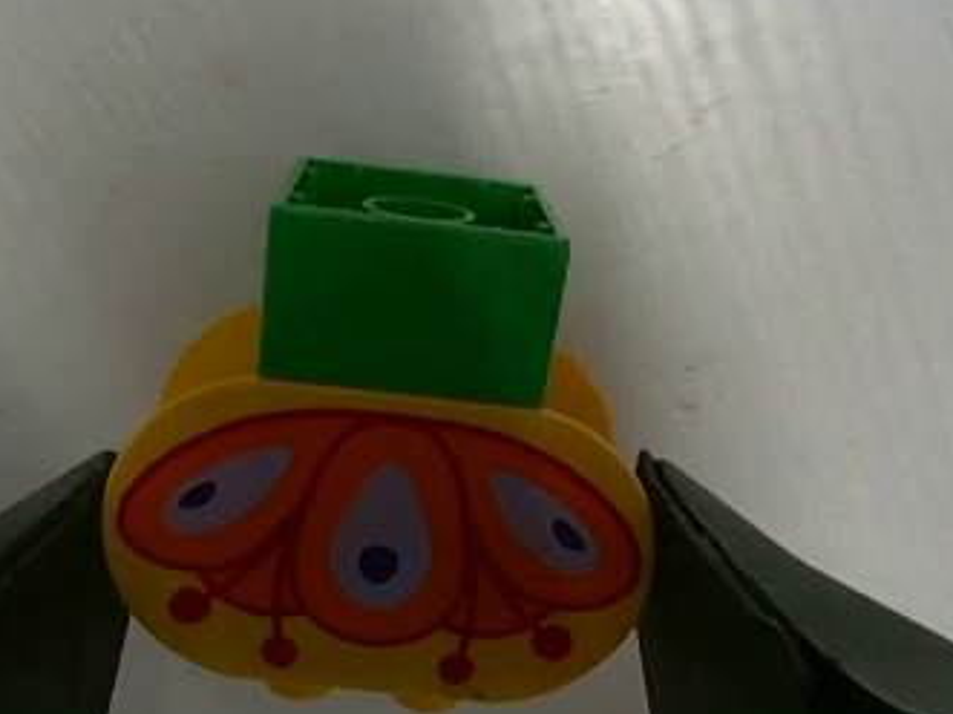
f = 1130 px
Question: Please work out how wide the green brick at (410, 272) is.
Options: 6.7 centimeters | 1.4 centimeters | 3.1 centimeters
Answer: 3.1 centimeters

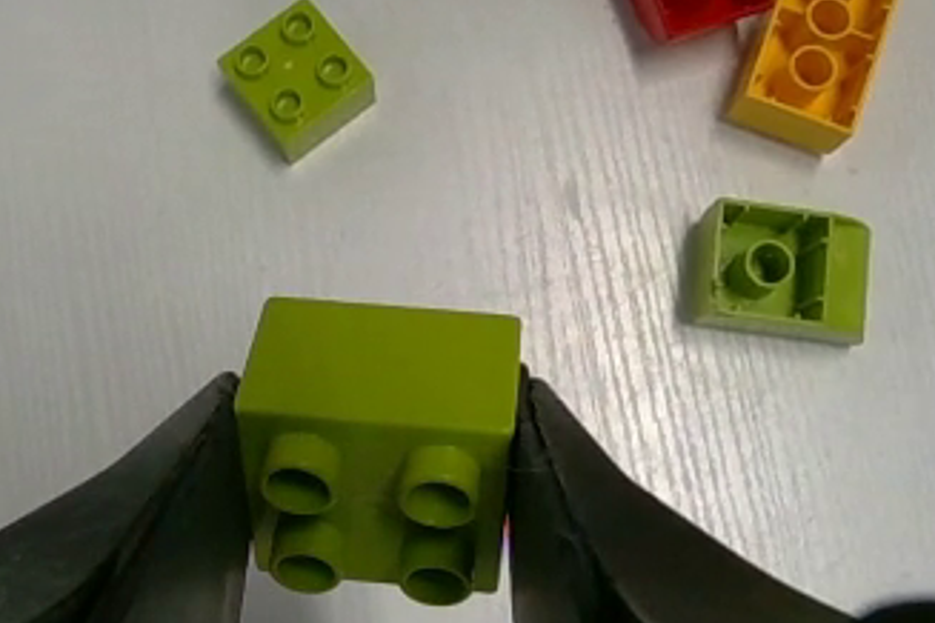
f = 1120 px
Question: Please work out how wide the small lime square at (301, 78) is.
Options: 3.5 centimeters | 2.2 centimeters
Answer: 3.5 centimeters

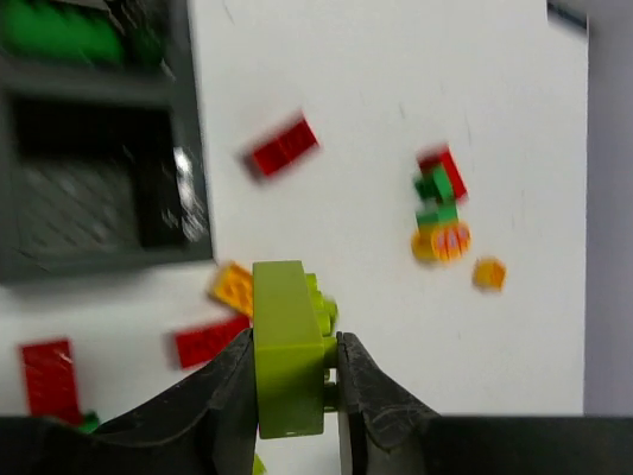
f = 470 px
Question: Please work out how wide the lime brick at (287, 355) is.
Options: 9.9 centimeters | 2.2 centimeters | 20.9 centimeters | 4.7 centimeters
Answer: 2.2 centimeters

